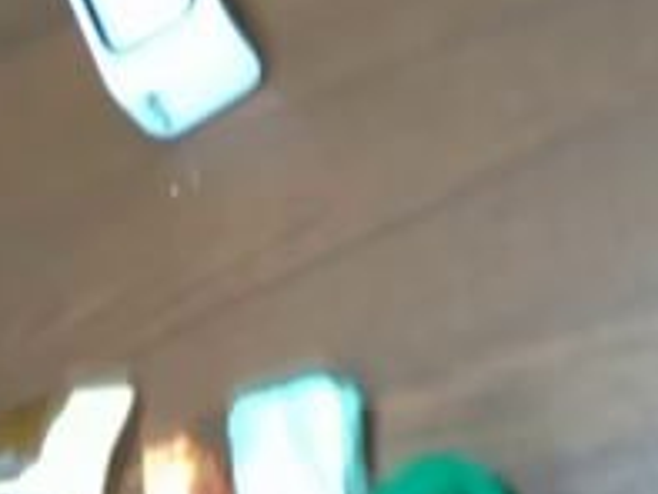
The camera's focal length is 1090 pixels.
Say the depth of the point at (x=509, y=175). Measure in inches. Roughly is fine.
23 inches
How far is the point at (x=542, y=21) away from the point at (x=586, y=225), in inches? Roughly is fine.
6 inches
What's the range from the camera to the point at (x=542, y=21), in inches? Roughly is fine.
25 inches
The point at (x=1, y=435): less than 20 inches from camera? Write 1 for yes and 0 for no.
0
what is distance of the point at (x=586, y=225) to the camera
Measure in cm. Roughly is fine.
55 centimeters
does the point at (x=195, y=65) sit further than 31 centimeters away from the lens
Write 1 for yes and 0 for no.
1
